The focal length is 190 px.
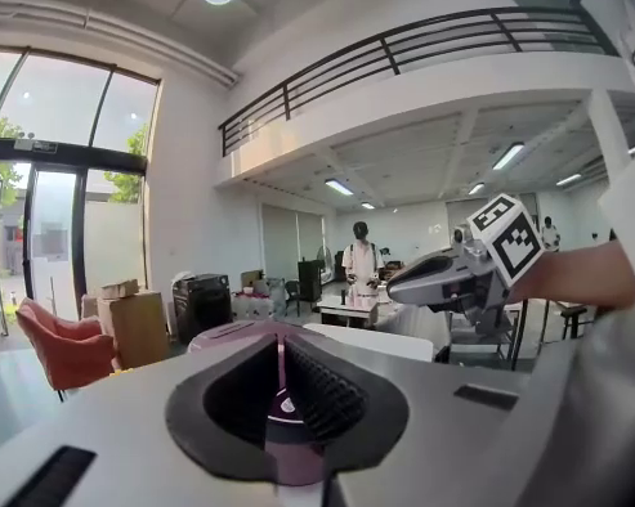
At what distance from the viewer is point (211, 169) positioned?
10.056 ft

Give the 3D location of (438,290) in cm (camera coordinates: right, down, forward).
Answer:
(14.3, 4.4, 21.8)

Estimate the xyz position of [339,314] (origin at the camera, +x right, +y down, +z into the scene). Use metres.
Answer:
(0.254, 0.686, 2.176)

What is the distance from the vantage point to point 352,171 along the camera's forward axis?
373.6 centimetres

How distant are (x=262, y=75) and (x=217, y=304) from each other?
4.17m

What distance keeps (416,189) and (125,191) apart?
21.905 feet

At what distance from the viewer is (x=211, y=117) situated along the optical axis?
2984 millimetres

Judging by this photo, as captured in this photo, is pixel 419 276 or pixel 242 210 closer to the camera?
pixel 419 276

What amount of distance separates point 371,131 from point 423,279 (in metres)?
2.43

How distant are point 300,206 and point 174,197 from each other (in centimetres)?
363.8

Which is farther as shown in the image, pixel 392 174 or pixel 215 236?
pixel 392 174

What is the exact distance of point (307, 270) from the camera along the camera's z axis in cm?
502.8

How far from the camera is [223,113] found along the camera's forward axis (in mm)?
3213

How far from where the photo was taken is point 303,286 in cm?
506.8

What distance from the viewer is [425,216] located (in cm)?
590.8

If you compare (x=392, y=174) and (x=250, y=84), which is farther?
(x=392, y=174)

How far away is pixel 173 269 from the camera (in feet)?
8.11
